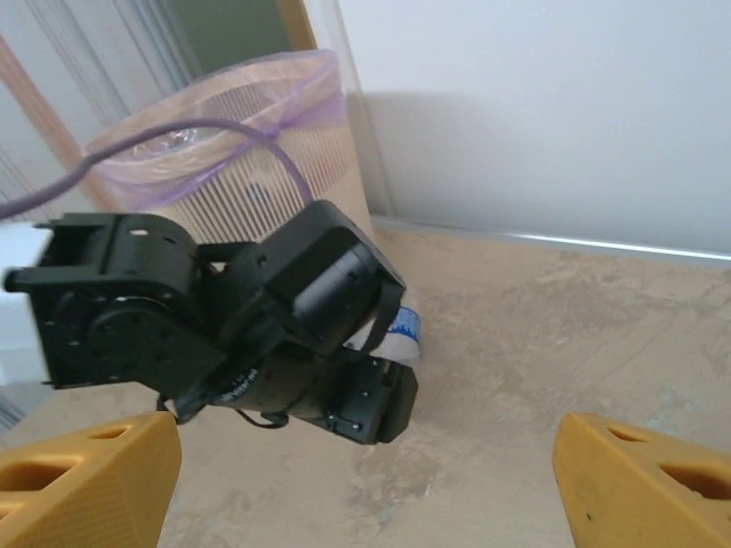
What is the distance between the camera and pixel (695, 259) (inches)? 20.5 inches
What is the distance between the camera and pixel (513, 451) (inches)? 16.0 inches
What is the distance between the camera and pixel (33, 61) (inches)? 25.0 inches
